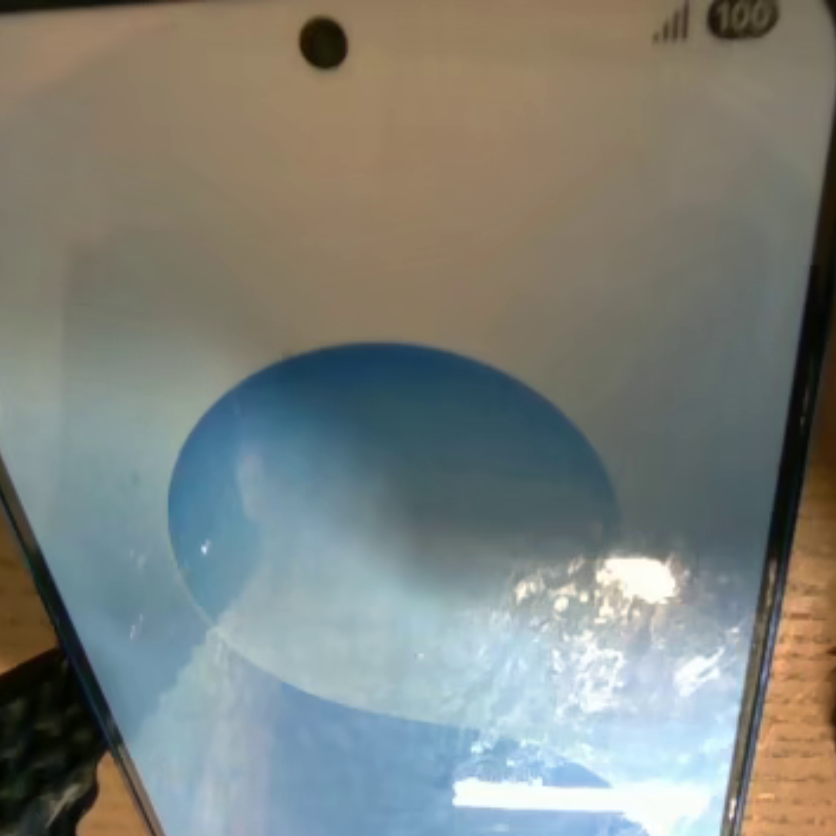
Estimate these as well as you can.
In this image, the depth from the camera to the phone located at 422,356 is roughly 7.1 cm.
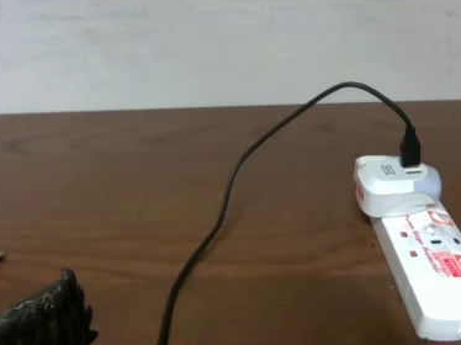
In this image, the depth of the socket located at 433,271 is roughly 28.9 cm.
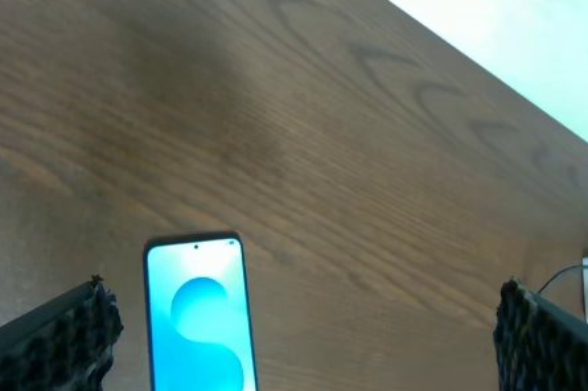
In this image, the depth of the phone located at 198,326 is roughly 31.1 cm.
